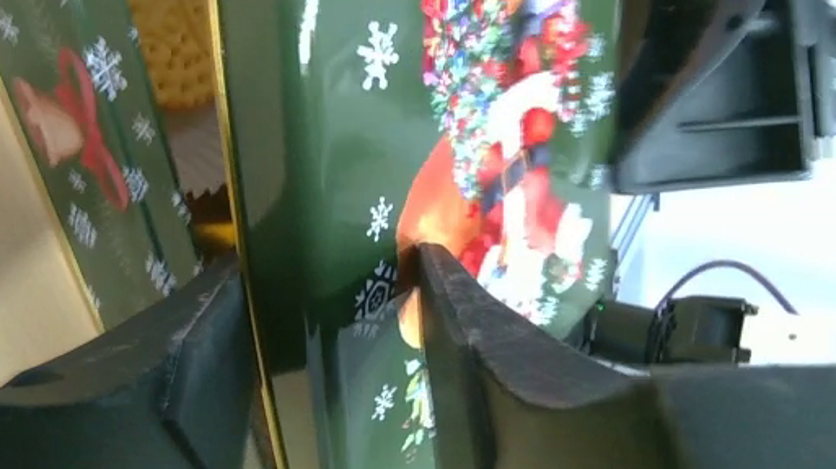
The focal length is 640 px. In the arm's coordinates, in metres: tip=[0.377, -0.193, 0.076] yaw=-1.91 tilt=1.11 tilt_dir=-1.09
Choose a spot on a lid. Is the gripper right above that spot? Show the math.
Lid: pixel (416, 7)
Where the gripper would land: (339, 252)
Offset right in the picture ≈ 0.002 m
Offset up in the picture ≈ 0.055 m
Picture right, in the arm's axes = (cos(yaw), sin(yaw)) = (cos(-1.91), sin(-1.91)) = (-0.333, -0.943)
Picture up, in the arm's axes = (-sin(yaw), cos(yaw)) = (0.943, -0.333)
Move = offset right × picture right + offset up × picture up = 0.002 × (-0.333, -0.943) + 0.055 × (0.943, -0.333) = (0.051, -0.020) m
Goal = tip + move = (0.377, -0.193) + (0.051, -0.020) = (0.428, -0.213) m
Distance to move = √(0.051² + (-0.020)²) = 0.055 m
Lined up (within 0.02 m)? 0.055 ≥ 0.02, so no
